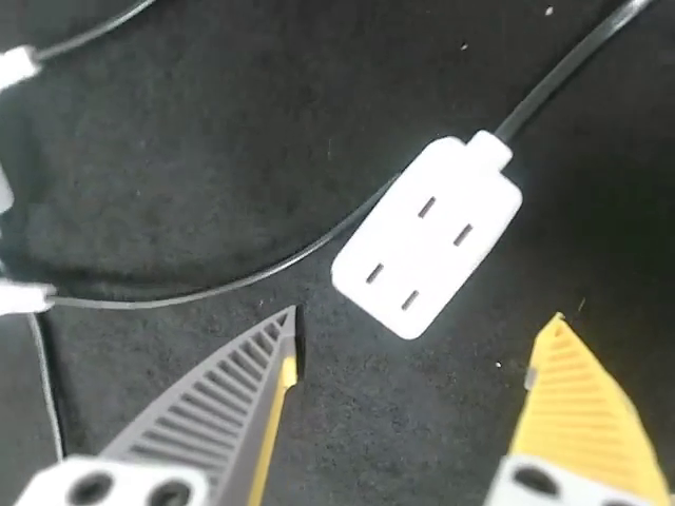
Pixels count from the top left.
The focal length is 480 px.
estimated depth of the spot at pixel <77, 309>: 0.175 m
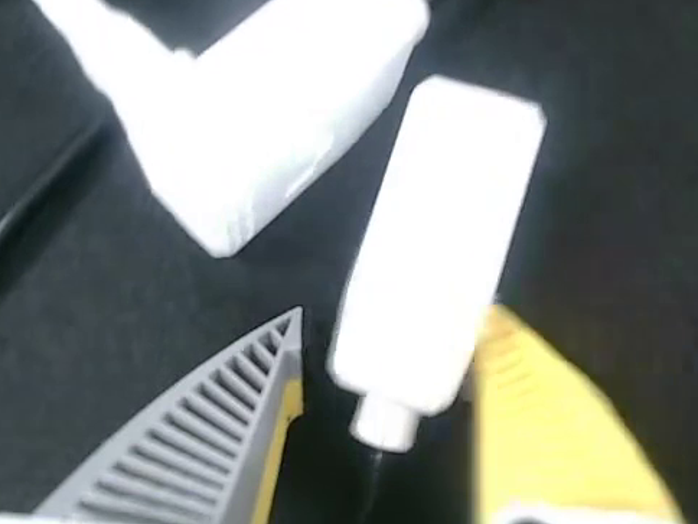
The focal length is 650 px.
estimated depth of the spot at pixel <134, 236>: 0.134 m
